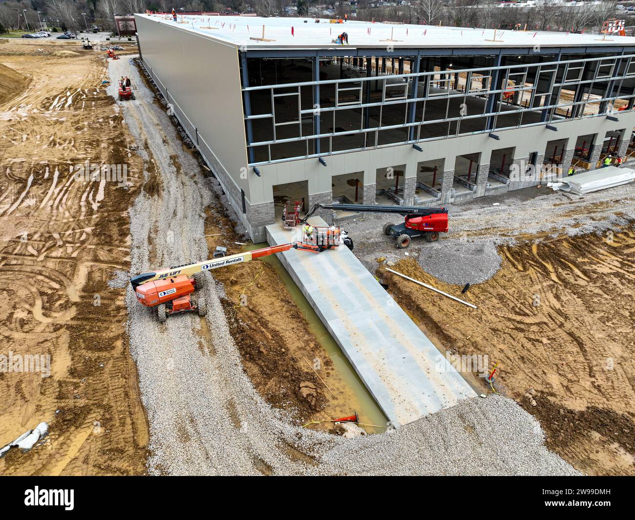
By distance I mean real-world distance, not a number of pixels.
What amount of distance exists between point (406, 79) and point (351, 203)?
6.85 metres

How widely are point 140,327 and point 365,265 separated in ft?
30.4

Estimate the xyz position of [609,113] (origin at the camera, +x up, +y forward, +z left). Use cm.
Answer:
(926, 2564, -1850)

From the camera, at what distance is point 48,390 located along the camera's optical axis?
39.7 ft

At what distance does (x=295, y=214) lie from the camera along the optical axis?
18.9 m

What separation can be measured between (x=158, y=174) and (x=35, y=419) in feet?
58.7

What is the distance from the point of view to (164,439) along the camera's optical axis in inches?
420

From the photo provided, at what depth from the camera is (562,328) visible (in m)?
14.4

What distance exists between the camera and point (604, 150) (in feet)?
94.5

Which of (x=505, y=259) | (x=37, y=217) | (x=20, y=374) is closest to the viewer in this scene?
(x=20, y=374)

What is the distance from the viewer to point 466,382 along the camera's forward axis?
40.7ft

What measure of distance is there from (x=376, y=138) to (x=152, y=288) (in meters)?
12.3

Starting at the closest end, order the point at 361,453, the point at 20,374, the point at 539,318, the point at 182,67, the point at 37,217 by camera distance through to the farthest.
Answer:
the point at 361,453
the point at 20,374
the point at 539,318
the point at 37,217
the point at 182,67

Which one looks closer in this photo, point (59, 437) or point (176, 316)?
point (59, 437)

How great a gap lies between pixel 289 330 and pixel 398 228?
302 inches

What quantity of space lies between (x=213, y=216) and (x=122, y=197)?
246 inches

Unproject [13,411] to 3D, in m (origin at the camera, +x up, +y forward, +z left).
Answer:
(-4.28, 11.48, 8.61)

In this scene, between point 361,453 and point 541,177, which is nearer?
point 361,453

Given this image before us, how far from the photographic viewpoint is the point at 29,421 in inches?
441

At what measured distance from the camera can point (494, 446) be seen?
10.4m

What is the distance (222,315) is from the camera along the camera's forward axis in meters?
14.9

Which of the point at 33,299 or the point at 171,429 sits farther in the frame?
the point at 33,299

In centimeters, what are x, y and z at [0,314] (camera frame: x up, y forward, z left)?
(-203, 1500, 1173)
